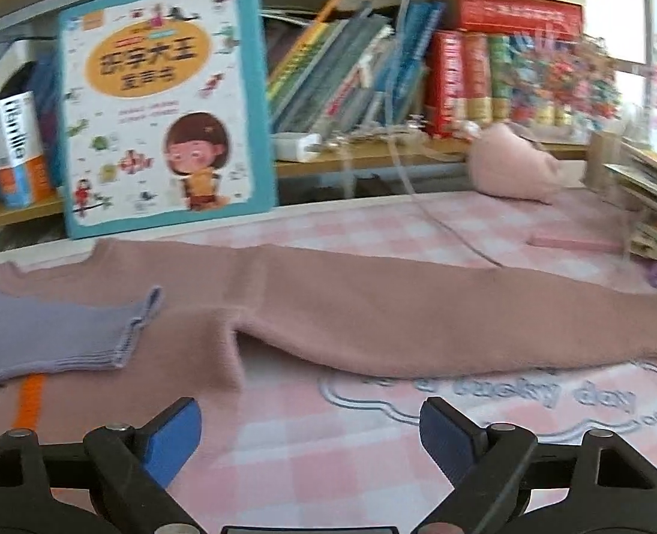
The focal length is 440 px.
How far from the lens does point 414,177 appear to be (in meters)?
0.505

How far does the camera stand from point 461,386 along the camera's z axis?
22.5 centimetres

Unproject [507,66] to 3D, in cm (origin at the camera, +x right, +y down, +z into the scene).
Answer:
(23.1, -25.9, 50.4)

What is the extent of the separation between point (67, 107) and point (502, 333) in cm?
49.3

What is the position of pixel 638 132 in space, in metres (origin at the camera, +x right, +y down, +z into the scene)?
(0.402, -0.181, 0.463)

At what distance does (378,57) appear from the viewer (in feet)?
1.675

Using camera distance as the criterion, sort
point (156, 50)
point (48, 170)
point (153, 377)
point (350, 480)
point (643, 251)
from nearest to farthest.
1. point (350, 480)
2. point (153, 377)
3. point (643, 251)
4. point (156, 50)
5. point (48, 170)

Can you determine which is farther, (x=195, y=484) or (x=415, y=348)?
(x=415, y=348)

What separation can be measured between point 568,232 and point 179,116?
412mm

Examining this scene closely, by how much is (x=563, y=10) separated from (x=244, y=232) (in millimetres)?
535

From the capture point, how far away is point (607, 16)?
0.493m

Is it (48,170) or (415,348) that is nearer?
(415,348)

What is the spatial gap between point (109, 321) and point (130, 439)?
0.188 metres

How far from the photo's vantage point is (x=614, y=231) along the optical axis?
0.380 meters

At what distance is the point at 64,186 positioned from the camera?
0.447m

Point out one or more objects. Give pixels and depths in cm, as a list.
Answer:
- pink sleeve (443,312): 27.6 cm
- pink plush toy (515,162): 44.0 cm

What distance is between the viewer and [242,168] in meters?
0.461

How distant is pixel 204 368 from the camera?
21.8 centimetres
